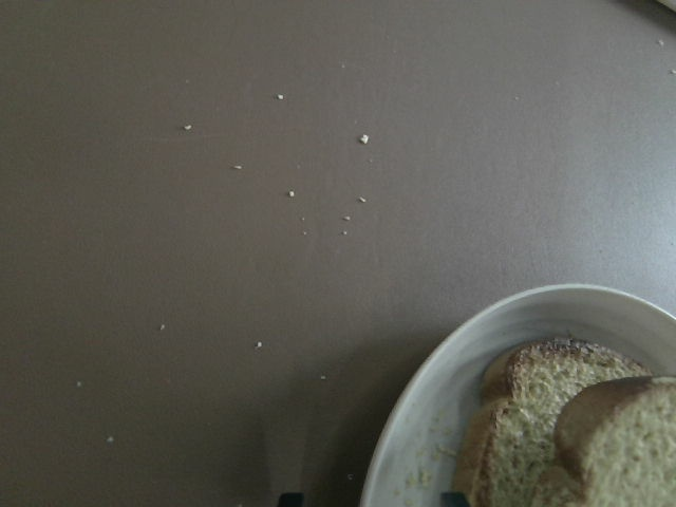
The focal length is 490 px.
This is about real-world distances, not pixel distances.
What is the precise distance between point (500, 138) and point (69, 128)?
0.188 m

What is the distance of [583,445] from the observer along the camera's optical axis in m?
0.153

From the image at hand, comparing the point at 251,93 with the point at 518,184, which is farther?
the point at 518,184

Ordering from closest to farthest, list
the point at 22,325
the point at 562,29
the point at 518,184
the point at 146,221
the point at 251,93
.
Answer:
the point at 22,325 < the point at 146,221 < the point at 251,93 < the point at 518,184 < the point at 562,29

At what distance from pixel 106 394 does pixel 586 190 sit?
0.770 ft

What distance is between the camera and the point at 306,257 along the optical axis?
19.5 cm

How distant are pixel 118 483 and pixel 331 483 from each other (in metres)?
0.071

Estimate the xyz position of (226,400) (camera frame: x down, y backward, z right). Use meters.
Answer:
(0.051, -0.173, -0.039)

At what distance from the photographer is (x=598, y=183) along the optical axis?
253 mm

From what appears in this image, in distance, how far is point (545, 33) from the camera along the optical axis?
0.885 feet

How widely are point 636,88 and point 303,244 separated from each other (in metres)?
0.224

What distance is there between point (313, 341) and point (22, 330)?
0.098 metres

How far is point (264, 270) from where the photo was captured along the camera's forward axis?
189mm

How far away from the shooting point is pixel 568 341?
0.198 meters

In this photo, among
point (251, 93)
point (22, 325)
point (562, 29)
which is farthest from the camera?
point (562, 29)

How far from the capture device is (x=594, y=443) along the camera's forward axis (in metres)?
0.152

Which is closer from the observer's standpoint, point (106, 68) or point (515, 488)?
point (515, 488)

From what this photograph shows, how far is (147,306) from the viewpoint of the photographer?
173 millimetres

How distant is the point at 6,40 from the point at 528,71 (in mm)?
237

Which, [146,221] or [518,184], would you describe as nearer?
[146,221]

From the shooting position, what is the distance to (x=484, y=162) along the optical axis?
234mm

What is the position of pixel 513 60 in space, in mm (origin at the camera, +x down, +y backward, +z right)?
(-102, -257, 92)

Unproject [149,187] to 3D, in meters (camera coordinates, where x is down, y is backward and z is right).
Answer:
(-0.026, -0.183, -0.070)
